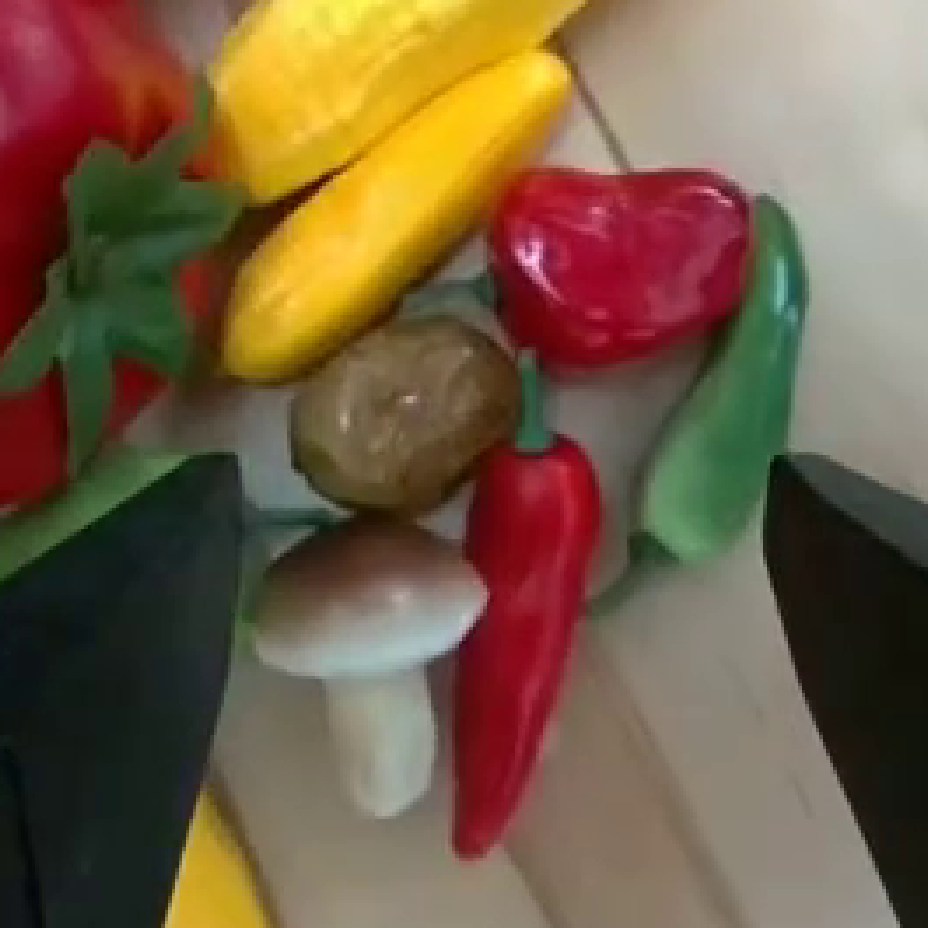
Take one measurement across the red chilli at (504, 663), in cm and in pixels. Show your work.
True span ≈ 5.3 cm
Endpoints: (464, 857), (552, 435)
Apparent span = √((552 − 464)² + (857 − 435)²) = 431 px
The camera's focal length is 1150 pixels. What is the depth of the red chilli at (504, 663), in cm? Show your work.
Distance from the camera = focal length × true span / apparent span = 1150 × 5.3 / 431 = 14.1 cm
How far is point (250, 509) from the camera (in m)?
0.158
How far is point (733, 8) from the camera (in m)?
0.176
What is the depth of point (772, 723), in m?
0.150
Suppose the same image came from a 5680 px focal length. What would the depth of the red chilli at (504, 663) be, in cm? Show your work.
Distance from the camera = focal length × true span / apparent span = 5680 × 5.3 / 431 = 69.8 cm
